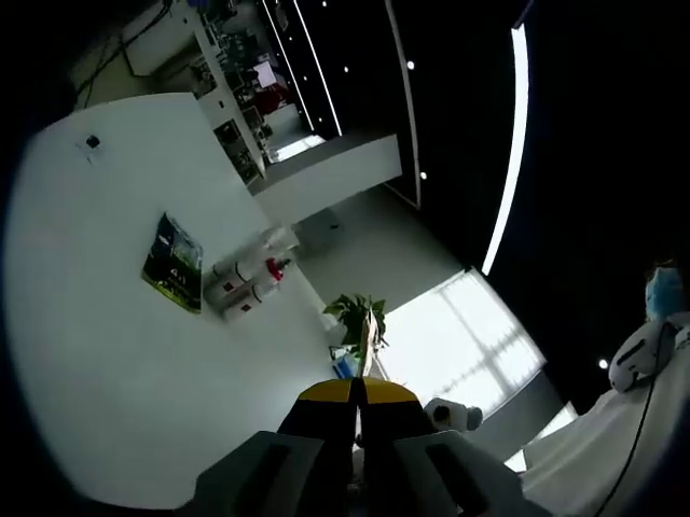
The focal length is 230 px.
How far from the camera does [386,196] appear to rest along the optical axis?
12.487 feet

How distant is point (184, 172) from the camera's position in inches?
14.57

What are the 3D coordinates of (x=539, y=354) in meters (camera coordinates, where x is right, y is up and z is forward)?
(2.245, -1.000, 1.967)

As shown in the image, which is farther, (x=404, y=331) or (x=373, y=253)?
(x=373, y=253)

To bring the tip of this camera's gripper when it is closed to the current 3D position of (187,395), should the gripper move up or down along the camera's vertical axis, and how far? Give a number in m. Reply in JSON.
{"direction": "down", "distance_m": 0.081}

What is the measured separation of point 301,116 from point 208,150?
518.3 centimetres

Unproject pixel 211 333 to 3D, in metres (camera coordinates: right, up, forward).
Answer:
(-0.211, -0.089, 0.280)

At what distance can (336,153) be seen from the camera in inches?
98.81

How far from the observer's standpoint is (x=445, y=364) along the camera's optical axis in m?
2.238

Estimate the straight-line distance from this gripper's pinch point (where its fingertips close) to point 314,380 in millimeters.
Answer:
571

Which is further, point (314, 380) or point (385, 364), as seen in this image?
point (385, 364)

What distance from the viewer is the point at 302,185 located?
2588 millimetres

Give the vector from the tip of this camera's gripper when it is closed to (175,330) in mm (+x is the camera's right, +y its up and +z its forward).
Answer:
(-212, -18, 79)

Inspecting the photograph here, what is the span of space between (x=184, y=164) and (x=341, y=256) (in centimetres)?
286.7

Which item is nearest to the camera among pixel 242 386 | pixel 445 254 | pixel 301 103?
pixel 242 386

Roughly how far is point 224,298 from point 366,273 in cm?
274.0

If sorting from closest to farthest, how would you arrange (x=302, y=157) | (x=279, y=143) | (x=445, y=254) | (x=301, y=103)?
(x=302, y=157)
(x=445, y=254)
(x=301, y=103)
(x=279, y=143)

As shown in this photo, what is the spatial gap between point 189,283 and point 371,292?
8.732 feet

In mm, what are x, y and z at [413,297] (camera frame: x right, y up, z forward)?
(719, -310, 2750)

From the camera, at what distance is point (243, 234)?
25.39 inches

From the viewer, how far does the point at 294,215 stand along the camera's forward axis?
2846 millimetres

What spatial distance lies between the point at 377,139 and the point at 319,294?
216.4 cm

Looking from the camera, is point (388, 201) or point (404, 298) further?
point (388, 201)

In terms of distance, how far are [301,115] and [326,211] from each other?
9.708 ft

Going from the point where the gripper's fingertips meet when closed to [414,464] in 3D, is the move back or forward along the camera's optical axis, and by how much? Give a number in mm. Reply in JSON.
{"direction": "back", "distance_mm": 81}

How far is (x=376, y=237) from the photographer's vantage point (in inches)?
131.28

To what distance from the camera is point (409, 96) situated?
1.983m
